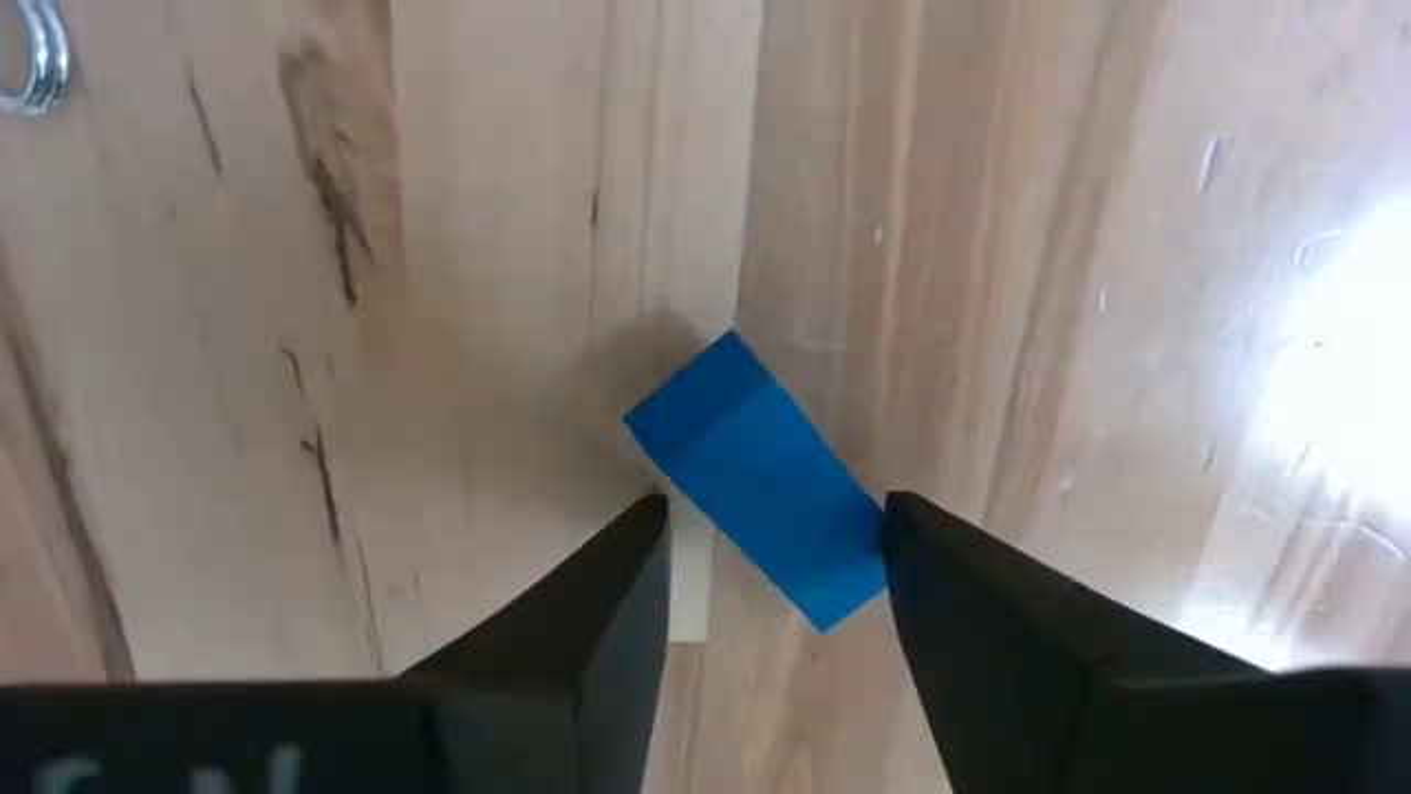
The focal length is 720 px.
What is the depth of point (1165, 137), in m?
0.094
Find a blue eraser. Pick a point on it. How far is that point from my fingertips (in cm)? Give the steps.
Where the fingertips would meet: pixel (786, 518), depth ≈ 10.9 cm
Blue eraser: pixel (728, 433), depth ≈ 8.9 cm
Forward = object depth − fingertip depth = 8.9 − 10.9 = -2.0 cm
Right of the fingertips ≈ -0.9 cm
Down from the fingertips ≈ -1.4 cm
Total distance = √(forward² + right² + down²) = √((-2.0)² + (-0.9)² + (-1.4)²) = 2.6 cm
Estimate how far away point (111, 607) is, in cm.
10.2
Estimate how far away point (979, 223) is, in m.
0.096
